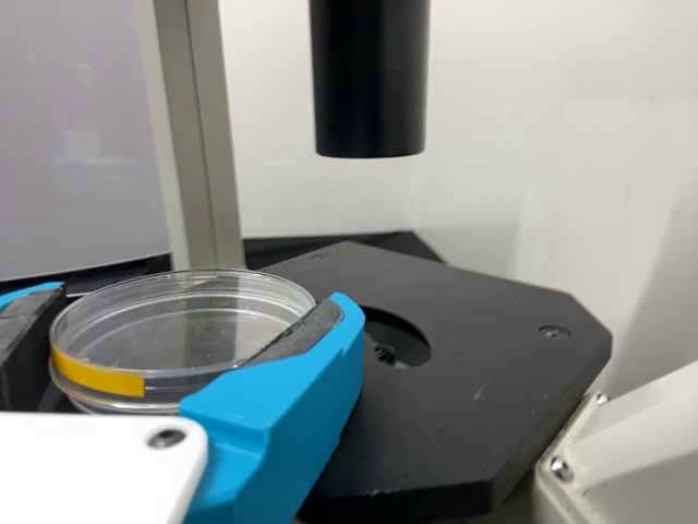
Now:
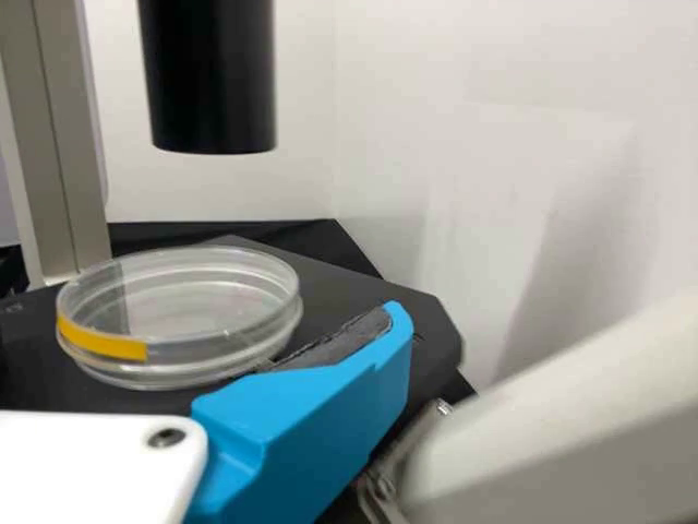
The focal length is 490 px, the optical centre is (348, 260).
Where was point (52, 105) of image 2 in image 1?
[201, 122]
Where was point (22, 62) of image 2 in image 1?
[177, 84]
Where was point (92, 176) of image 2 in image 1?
[230, 186]
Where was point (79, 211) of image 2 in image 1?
[219, 218]
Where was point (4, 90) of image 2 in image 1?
[163, 109]
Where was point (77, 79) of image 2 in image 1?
[220, 98]
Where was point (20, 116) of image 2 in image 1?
[175, 132]
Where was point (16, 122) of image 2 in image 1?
[172, 138]
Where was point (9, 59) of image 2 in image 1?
[167, 81]
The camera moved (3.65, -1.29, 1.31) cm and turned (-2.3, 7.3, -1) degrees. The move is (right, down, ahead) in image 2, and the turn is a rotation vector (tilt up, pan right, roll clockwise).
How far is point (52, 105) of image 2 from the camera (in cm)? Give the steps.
Match in image 1: (201, 122)
Lens distortion: small
Without the rotation = (201, 122) rotated by (2.3, -7.3, 1) degrees = (130, 90)
Parallax in x = 130 - 52 = 78 px
Pixels from centre = 130 - 348 = -218 px
Depth = (focal length * move right - pixels from centre * move ahead) / parallax = (490 * 3.65 - (-218) * 1.31) / 78 = (1788.5 - (-285.58)) / 78 = 2074.08 / 78 = 26.6 cm
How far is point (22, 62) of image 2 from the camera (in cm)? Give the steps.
Match in image 1: (177, 84)
Lens distortion: small
Without the rotation = (177, 84) rotated by (2.3, -7.3, 1) degrees = (103, 47)
Parallax in x = 103 - 22 = 81 px
Pixels from centre = 103 - 348 = -245 px
Depth = (focal length * move right - pixels from centre * move ahead) / parallax = (490 * 3.65 - (-245) * 1.31) / 81 = (1788.5 - (-320.95)) / 81 = 2109.45 / 81 = 26.0 cm
